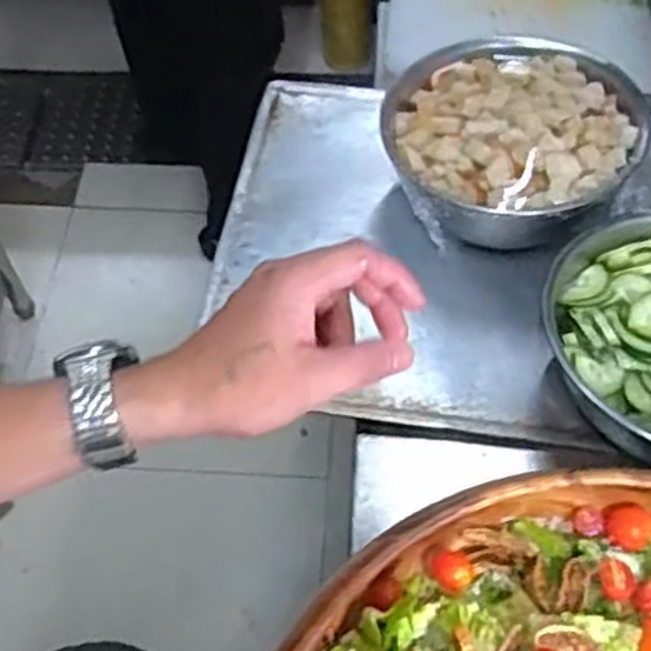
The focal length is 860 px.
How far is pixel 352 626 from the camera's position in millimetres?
480

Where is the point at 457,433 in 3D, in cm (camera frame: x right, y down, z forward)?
(9.2, 7.6, 60.1)

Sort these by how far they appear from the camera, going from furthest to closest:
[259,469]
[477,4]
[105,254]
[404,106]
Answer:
1. [105,254]
2. [259,469]
3. [477,4]
4. [404,106]

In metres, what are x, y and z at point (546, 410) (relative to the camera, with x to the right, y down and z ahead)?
(0.156, 0.060, 0.602)

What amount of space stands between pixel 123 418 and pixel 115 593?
1183 mm

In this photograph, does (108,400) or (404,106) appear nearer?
(108,400)

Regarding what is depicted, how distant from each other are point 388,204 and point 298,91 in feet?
0.501

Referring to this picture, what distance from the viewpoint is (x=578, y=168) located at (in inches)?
23.85

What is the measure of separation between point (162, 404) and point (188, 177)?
156.0 cm

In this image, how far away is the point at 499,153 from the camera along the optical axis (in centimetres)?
61.2

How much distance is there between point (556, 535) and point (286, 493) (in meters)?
1.054

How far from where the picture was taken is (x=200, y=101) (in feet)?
6.821

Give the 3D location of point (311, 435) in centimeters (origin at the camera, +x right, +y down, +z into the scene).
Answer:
(-2.6, 19.7, 154.9)

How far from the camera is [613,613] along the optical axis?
1.506 feet

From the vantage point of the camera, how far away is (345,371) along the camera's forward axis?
0.406 m

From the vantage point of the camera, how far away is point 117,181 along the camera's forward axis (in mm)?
1898

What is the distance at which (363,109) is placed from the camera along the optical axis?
0.784 metres

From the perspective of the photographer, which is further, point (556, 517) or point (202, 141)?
point (202, 141)

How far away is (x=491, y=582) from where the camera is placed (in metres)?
0.487

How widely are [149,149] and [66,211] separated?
27.7 centimetres

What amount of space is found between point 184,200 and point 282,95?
1.111 meters

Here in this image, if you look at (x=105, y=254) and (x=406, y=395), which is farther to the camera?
(x=105, y=254)

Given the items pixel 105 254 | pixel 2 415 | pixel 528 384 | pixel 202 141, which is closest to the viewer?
pixel 2 415
